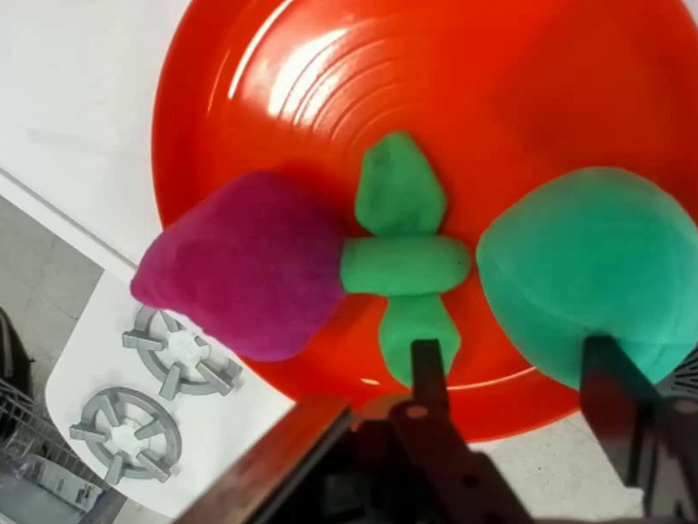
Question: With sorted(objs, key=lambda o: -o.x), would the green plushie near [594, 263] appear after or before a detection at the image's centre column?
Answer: before

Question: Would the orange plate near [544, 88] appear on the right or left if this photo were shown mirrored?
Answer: left

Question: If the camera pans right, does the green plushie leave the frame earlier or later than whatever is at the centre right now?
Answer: later

